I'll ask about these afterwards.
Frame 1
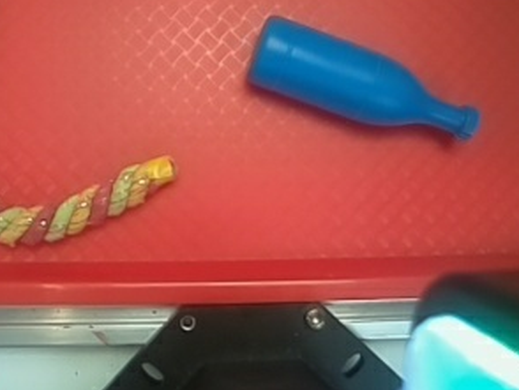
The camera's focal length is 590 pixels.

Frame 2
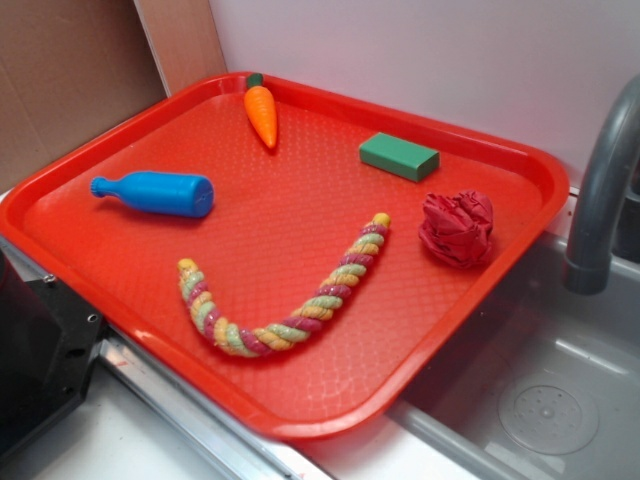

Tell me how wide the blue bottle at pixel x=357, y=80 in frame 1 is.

3.2 cm

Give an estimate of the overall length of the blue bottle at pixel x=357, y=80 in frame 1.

10.8 cm

